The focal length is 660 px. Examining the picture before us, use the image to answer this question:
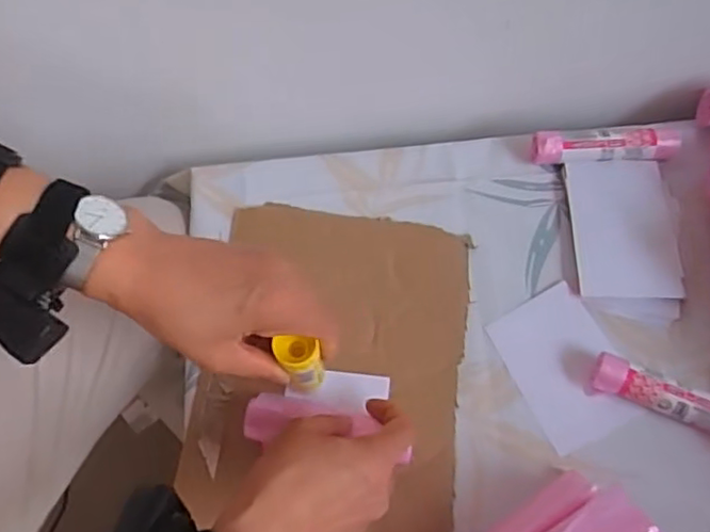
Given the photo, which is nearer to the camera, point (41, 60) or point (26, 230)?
point (26, 230)

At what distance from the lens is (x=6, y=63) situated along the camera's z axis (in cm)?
51.1

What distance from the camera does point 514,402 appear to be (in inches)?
20.05

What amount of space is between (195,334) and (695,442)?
37.7 cm

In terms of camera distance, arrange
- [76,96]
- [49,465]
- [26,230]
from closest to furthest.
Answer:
[26,230] < [49,465] < [76,96]

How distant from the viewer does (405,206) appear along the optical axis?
57.3 centimetres

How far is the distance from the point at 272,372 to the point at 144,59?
289 millimetres

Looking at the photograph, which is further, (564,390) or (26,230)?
(564,390)

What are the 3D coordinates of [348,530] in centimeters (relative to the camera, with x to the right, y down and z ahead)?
(-0.4, 15.6, 39.4)

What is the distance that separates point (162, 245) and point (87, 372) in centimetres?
17.7

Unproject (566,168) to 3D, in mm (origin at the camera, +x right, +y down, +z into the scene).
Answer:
(184, -84, 579)

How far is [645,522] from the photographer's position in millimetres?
416

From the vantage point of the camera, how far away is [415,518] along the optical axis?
0.479 m

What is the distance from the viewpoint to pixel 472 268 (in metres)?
0.552

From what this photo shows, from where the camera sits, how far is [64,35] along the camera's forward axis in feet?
1.668

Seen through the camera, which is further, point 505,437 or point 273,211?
point 273,211

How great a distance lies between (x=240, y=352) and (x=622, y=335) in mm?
308

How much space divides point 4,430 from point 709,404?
0.512 m

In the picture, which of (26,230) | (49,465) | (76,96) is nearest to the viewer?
(26,230)

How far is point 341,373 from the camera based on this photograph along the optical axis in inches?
20.29

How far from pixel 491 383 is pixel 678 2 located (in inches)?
16.49

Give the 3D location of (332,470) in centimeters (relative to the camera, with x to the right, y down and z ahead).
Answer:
(-1.3, 11.8, 38.3)

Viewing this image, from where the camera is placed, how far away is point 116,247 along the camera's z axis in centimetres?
37.2
